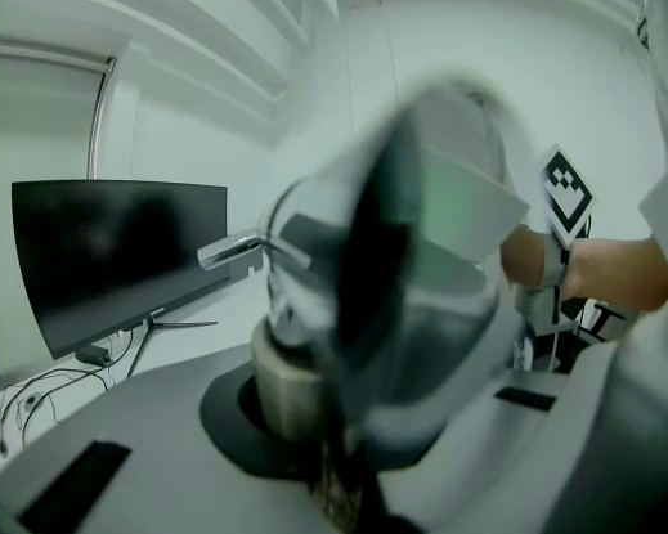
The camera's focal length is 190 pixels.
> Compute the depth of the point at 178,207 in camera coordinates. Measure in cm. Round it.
43 cm, roughly.
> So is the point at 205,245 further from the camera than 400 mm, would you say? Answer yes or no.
Yes.
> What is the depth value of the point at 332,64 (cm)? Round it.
The camera is 92 cm from the point at 332,64.
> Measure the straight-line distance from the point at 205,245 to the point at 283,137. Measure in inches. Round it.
Close to 40 in.
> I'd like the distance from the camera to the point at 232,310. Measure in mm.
Around 686 mm.
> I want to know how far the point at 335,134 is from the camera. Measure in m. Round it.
1.08 m from the camera.
